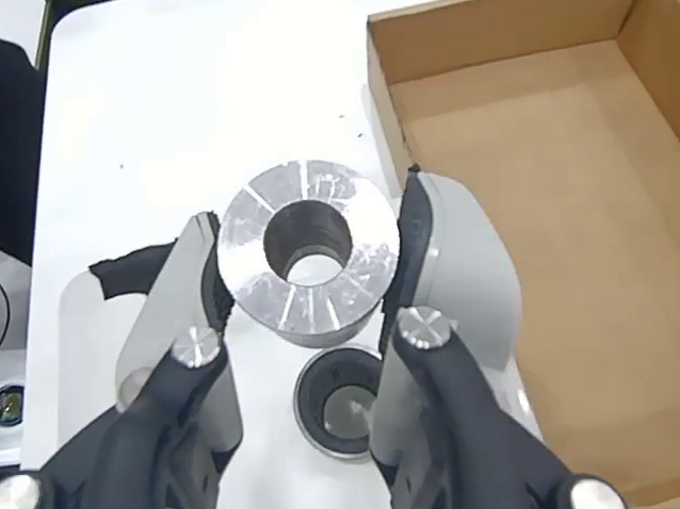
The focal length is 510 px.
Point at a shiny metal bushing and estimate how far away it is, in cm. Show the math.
Location: (328, 195)
Opposite edges: (260, 323), (356, 171)
Apparent span = sqrt((356 - 260)^2 + (323 - 171)^2) = 180 px
True span ≈ 3.9 cm
Distance = focal length * true span / apparent span = 510 * 3.9 / 180 = 11.1 cm
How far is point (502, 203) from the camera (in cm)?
34.4
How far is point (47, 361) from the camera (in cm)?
32.3
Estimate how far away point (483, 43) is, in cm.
38.3
